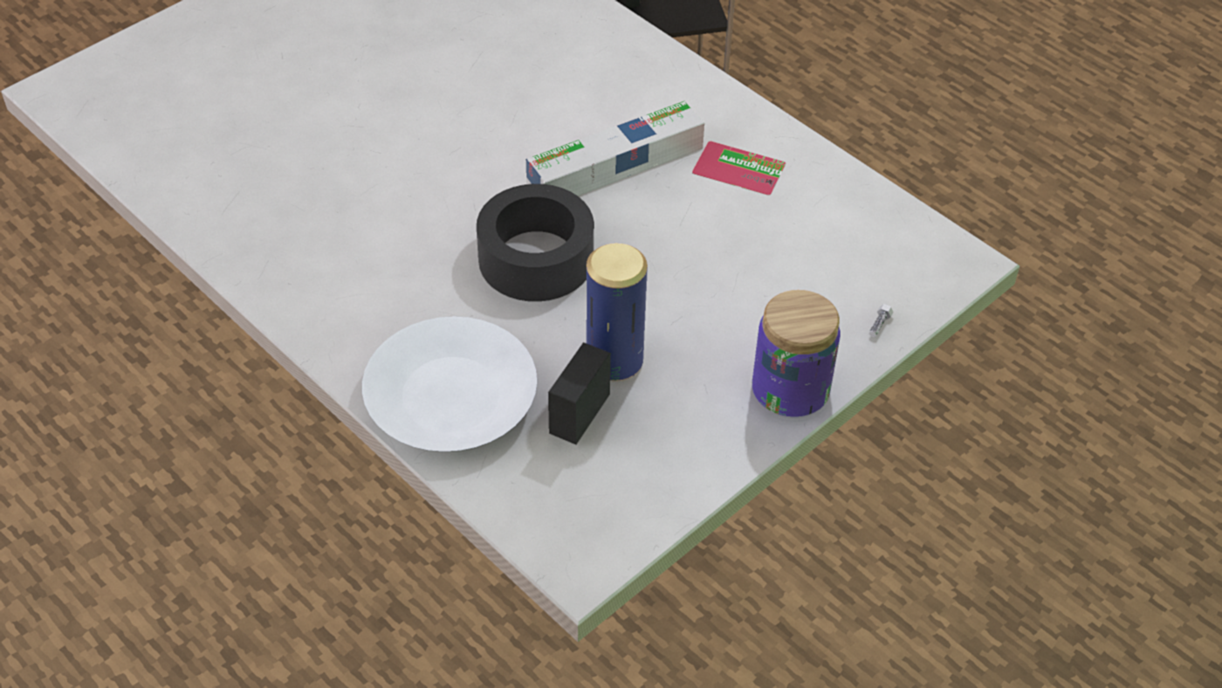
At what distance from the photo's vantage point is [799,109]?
300.7 cm

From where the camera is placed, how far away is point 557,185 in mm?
1640

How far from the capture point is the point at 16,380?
2563 millimetres

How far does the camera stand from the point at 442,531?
2388 millimetres

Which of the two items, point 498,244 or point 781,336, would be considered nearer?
point 781,336

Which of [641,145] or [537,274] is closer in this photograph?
[537,274]

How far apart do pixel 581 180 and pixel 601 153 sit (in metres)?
0.034

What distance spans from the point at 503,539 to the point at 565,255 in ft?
0.973

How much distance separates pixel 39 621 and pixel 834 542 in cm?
112.9

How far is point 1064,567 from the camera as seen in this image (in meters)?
2.361

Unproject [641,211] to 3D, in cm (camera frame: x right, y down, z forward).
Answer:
(3.0, -13.3, 165.4)

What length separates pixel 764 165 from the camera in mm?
1700

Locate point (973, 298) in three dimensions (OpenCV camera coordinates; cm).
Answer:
(35.0, -4.4, 158.3)

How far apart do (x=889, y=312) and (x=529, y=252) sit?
34.5 centimetres

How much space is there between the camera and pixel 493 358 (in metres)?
1.513

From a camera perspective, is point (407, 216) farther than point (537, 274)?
Yes

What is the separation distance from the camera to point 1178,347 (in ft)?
8.664
